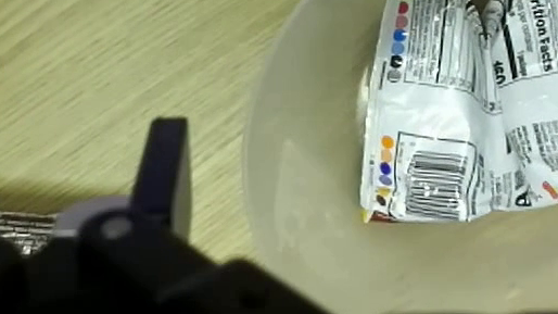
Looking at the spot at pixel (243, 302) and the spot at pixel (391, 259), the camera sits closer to the spot at pixel (243, 302).
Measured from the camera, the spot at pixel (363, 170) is 37 cm away.
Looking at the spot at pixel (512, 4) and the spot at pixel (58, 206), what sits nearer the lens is the spot at pixel (512, 4).
